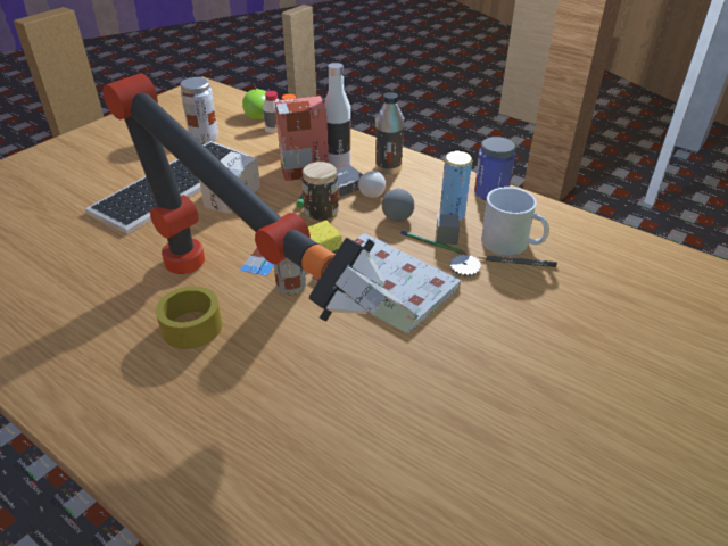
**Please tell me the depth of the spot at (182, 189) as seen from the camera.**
Around 1.33m.

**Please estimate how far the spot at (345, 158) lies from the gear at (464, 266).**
Around 0.43m.

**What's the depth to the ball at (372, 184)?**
Around 1.30m.

